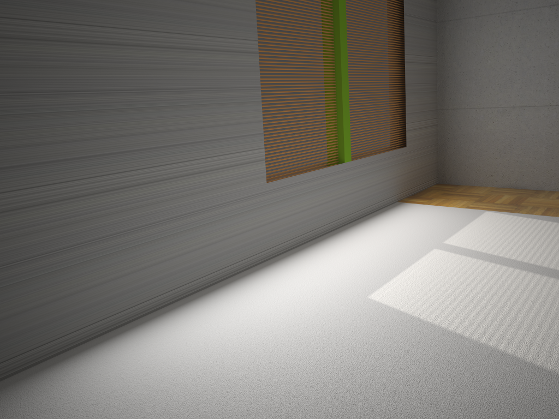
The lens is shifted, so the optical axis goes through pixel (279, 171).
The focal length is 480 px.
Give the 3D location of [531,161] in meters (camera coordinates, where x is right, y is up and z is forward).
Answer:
(3.29, 0.13, 6.31)

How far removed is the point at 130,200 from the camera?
9.95ft

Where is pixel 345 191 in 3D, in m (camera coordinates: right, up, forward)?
(0.69, -0.21, 5.07)

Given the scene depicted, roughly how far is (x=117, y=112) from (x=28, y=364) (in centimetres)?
148

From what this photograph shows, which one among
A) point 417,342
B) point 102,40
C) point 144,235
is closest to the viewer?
point 417,342

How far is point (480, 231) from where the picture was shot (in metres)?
4.63

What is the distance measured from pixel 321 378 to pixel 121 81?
2033 millimetres

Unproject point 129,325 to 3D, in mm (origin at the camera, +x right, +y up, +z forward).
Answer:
(-944, -974, 3028)

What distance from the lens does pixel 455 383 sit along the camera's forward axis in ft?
7.36

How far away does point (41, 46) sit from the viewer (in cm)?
256

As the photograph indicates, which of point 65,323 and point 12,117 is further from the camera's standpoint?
point 65,323

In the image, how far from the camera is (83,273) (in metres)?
2.81

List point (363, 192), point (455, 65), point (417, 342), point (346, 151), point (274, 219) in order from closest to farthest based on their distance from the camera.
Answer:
1. point (417, 342)
2. point (274, 219)
3. point (346, 151)
4. point (363, 192)
5. point (455, 65)

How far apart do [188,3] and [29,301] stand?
2.12m

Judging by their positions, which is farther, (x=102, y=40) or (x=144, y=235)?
(x=144, y=235)

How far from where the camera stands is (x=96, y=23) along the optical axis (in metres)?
2.80

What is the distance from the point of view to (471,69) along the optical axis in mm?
6605

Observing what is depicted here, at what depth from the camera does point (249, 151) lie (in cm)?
387

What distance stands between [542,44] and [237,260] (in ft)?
15.8

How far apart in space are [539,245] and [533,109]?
2.73 meters

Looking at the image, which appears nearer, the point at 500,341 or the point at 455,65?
the point at 500,341

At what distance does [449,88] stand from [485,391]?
535 cm

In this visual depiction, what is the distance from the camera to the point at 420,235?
4.60m
